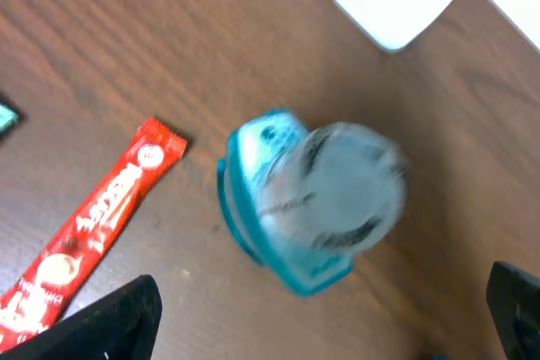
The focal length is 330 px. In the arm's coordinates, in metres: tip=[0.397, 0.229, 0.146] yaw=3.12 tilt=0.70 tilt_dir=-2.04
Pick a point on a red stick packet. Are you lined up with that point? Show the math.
Red stick packet: at (32, 304)
Going straight down, the gripper lands at: (244, 264)
Gap right in the picture ≈ -0.119 m
Gap up in the picture ≈ -0.020 m
Picture right, in the arm's axes = (cos(yaw), sin(yaw)) = (cos(3.12), sin(3.12)) = (-1.000, 0.022)
Picture up, in the arm's axes = (-sin(yaw), cos(yaw)) = (-0.022, -1.000)
Move = gap right · picture right + gap up · picture up = -0.119 · (-1.000, 0.022) + (-0.020) · (-0.022, -1.000) = (0.119, 0.017) m
Target = tip + move = (0.397, 0.229) + (0.119, 0.017) = (0.516, 0.246) m
Length of the move = √(0.119² + 0.017²) = 0.120 m
Lined up (within 0.02 m)? 0.120 ≥ 0.02, so no
